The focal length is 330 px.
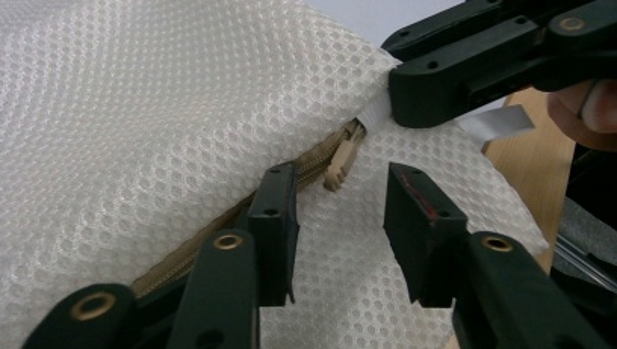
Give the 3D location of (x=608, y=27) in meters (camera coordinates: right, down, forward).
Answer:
(0.084, -0.041, 0.091)

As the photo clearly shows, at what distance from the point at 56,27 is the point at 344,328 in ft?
0.65

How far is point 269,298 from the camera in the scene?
6.8 cm

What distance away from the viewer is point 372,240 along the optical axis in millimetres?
116

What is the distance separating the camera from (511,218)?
0.12 meters

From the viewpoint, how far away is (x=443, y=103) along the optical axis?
0.346 feet

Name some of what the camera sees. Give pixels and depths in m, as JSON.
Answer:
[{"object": "tan zipper", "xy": [341, 162], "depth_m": 0.109}]

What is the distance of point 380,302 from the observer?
0.359 ft

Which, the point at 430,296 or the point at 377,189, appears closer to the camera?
the point at 430,296

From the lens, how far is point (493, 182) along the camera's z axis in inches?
4.66

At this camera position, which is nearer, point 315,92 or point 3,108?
point 315,92

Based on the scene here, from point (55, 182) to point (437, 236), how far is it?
14.1cm

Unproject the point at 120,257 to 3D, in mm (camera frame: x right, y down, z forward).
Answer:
(-51, 23, 89)

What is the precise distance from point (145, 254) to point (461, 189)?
0.345 ft

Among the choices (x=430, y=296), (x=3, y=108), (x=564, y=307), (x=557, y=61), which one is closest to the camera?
(x=564, y=307)

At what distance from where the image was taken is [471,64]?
99 millimetres

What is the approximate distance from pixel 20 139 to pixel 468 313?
0.18 metres

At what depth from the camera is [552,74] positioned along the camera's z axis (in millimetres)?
100
